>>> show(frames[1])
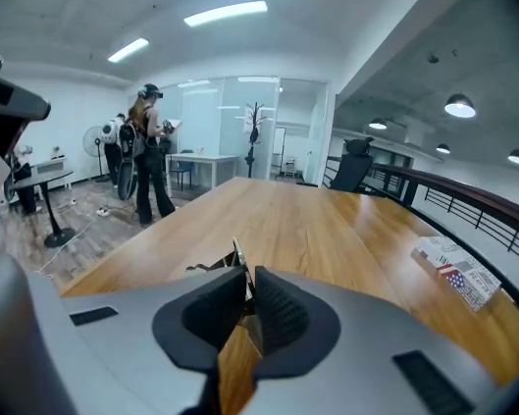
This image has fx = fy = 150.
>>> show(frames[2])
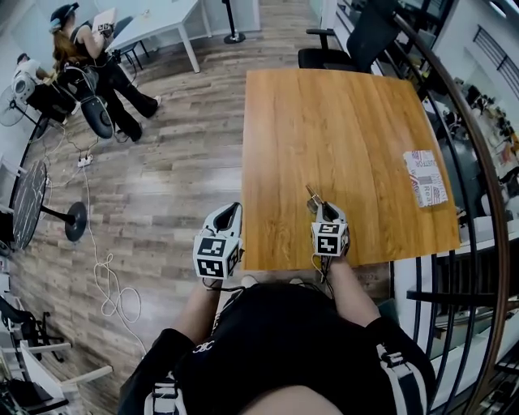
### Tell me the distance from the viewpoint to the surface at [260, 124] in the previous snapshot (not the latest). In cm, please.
285

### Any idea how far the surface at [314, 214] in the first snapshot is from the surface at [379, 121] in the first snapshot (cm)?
566

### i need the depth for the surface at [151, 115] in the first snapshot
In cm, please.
122

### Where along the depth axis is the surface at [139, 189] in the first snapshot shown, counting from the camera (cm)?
159

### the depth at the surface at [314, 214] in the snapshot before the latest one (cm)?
51

